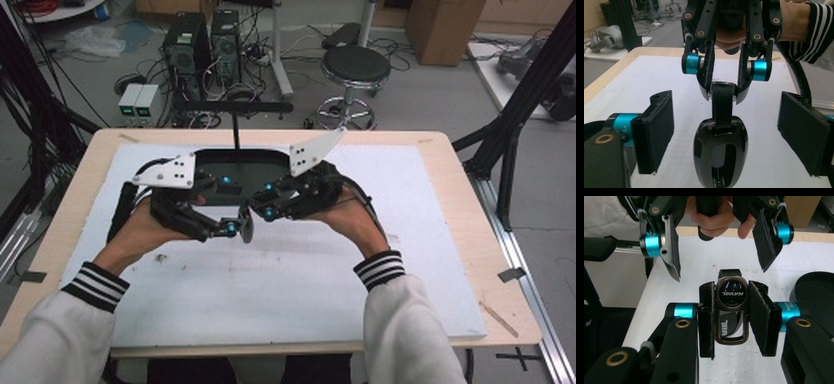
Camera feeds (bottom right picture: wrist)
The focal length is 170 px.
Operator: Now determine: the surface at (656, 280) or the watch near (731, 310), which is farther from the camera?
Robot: the surface at (656, 280)
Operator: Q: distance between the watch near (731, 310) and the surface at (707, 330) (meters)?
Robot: 0.024 meters
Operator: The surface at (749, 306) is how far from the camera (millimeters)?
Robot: 92 millimeters
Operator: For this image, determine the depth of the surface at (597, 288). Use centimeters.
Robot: 123.3 centimeters
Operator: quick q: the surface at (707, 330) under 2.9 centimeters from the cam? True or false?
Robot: false
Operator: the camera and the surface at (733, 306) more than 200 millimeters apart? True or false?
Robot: false
